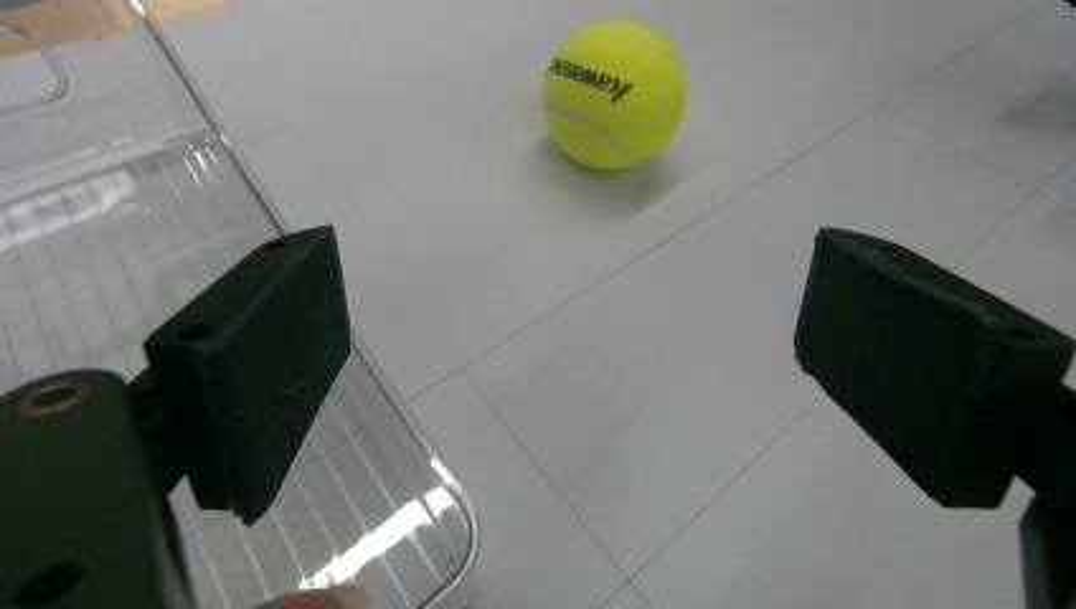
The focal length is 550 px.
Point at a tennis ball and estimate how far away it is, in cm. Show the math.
Location: (615, 87)
Opposite edges: (544, 93), (686, 93)
Apparent size = 686 − 544 = 142 px
True size ≈ 6.3 cm
Depth = focal length × true size / apparent size = 550 × 6.3 / 142 = 24.4 cm
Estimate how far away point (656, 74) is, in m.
0.231
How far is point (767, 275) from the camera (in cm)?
24.7
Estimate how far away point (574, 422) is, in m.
0.199
